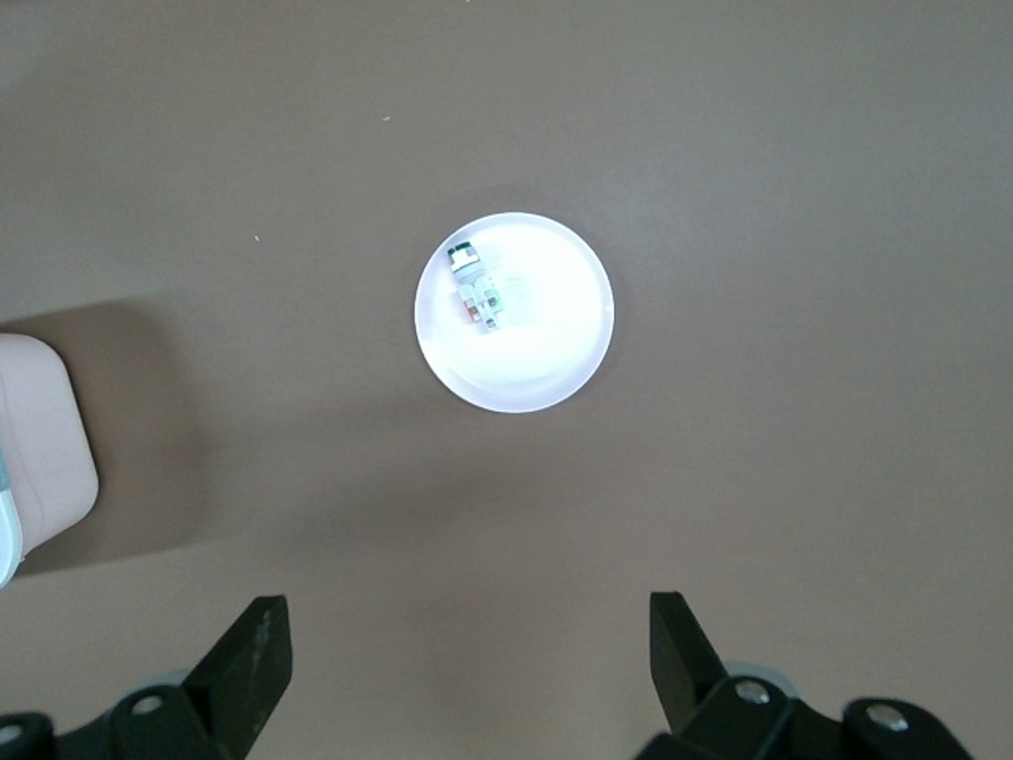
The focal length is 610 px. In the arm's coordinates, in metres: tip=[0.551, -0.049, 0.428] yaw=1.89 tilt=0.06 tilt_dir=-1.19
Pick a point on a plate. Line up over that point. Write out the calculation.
Plate: at (526, 364)
Where the gripper would land: (522, 391)
Error right in the picture ≈ 0.003 m
Error up in the picture ≈ 0.025 m
Picture right, in the arm's axes = (cos(yaw), sin(yaw)) = (cos(1.89), sin(1.89)) = (-0.314, 0.949)
Picture up, in the arm's axes = (-sin(yaw), cos(yaw)) = (-0.949, -0.314)
Move = error right × picture right + error up × picture up = 0.003 × (-0.314, 0.949) + 0.025 × (-0.949, -0.314) = (-0.025, -0.005) m
Target = tip + move = (0.551, -0.049) + (-0.025, -0.005) = (0.526, -0.054) m
Length of the move = √((-0.025)² + (-0.005)²) = 0.025 m
Lined up to begin with (within 0.02 m)? 0.025 ≥ 0.02, so no
